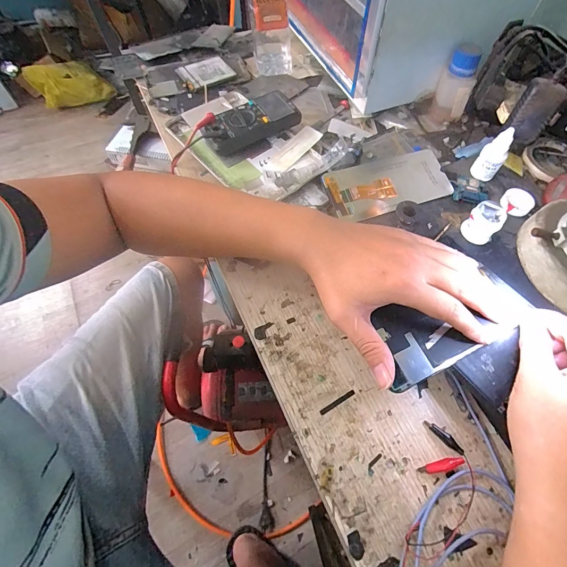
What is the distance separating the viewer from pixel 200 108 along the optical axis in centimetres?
47.3

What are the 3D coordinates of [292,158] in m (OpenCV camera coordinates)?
(0.014, -0.168, 0.433)

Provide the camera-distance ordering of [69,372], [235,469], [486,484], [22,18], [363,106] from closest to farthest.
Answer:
1. [486,484]
2. [363,106]
3. [69,372]
4. [235,469]
5. [22,18]

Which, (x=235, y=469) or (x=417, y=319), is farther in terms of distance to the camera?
(x=235, y=469)

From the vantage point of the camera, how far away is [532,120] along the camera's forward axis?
0.348 m

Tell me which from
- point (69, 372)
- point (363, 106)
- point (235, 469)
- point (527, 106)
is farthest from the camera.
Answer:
point (235, 469)

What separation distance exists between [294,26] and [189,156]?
275mm

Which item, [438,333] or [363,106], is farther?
[363,106]

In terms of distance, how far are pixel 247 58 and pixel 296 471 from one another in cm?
97.2

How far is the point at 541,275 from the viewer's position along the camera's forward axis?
0.696 feet

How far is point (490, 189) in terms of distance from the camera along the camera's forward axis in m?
0.395

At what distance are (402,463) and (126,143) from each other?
39.51 inches

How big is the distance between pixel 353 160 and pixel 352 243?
6.52 inches

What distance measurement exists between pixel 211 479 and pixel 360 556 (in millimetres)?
786

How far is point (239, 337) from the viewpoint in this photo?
0.647m

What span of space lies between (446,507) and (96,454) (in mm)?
439

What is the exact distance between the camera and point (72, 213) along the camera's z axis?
1.120 ft

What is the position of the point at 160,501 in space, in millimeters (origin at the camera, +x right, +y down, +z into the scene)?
(-293, 528, 947)

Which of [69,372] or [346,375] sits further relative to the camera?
[69,372]

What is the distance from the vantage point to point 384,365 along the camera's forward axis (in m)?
0.271

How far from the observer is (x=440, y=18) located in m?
0.376

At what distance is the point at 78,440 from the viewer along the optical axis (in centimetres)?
50.5

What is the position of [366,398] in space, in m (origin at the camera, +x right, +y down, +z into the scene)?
(0.079, 0.104, 0.321)
